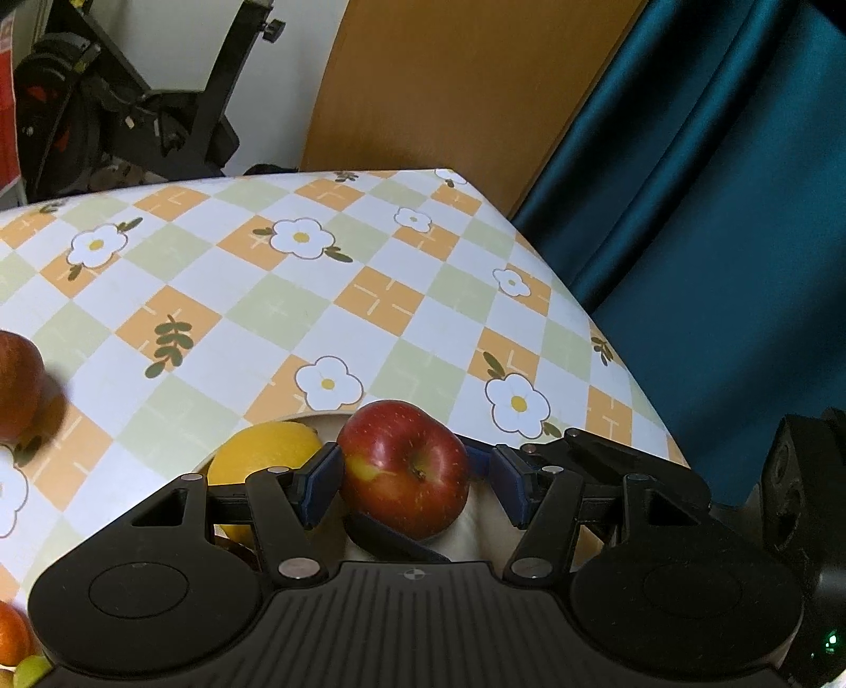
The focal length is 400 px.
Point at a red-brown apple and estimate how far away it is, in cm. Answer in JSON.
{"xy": [406, 469], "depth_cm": 15.1}
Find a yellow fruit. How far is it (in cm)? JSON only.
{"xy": [277, 443], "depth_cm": 15.0}
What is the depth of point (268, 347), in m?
0.236
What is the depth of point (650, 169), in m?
0.389
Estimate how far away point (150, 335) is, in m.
0.208
